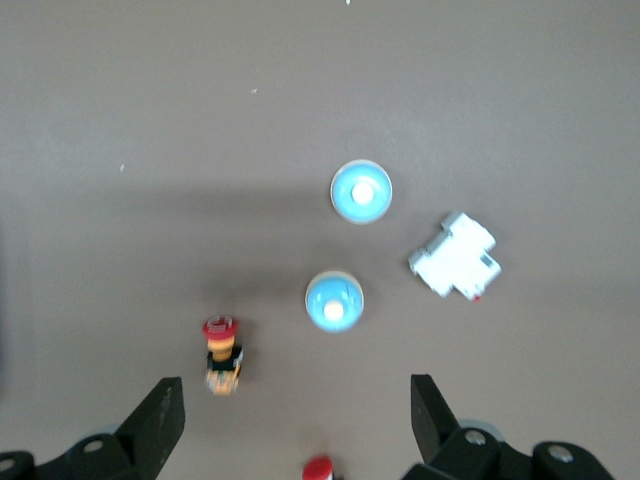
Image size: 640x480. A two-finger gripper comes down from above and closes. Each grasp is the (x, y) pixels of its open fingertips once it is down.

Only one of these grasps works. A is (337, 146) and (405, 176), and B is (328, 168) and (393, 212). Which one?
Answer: B

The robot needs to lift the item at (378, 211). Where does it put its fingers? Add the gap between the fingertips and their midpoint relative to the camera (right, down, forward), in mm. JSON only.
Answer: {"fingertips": [[338, 222], [385, 160]], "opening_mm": 80, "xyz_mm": [40, -51, 402]}

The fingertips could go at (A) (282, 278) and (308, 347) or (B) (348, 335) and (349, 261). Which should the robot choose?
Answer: B

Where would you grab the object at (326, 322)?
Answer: [[297, 295], [372, 301]]

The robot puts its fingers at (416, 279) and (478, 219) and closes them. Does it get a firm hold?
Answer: Yes

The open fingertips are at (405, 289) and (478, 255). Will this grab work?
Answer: No

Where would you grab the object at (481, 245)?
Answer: [[430, 291], [483, 223]]

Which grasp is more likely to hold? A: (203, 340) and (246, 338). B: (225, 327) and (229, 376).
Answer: A

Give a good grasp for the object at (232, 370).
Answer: [[202, 352], [252, 351]]

